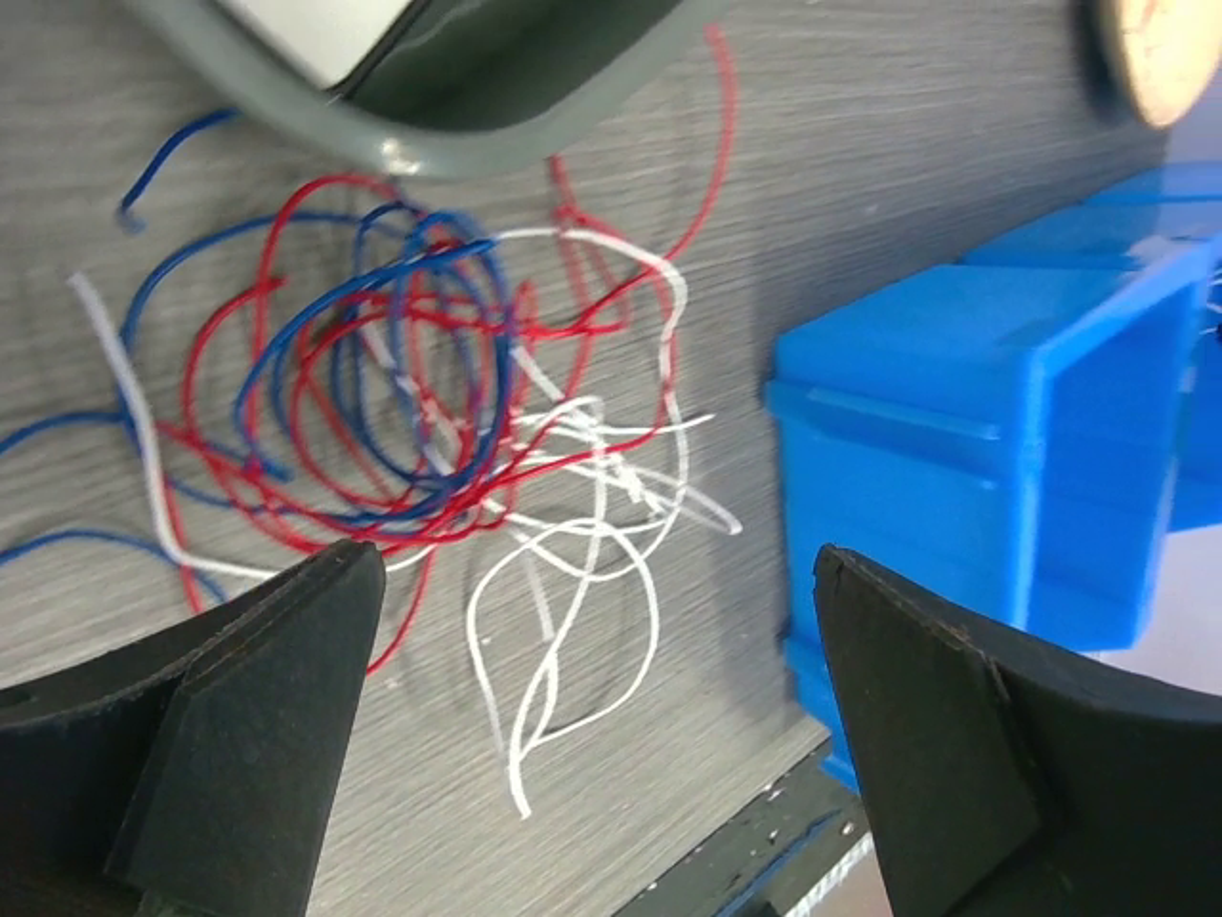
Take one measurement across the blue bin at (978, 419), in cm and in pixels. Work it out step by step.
Real span ≈ 17.6 cm
Edges: (788, 531), (1168, 502)
Span in the image = sqrt((1168 - 788)^2 + (531 - 502)^2) = 381 px
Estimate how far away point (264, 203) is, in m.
0.181
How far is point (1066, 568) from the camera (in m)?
0.387
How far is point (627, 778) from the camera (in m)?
0.324
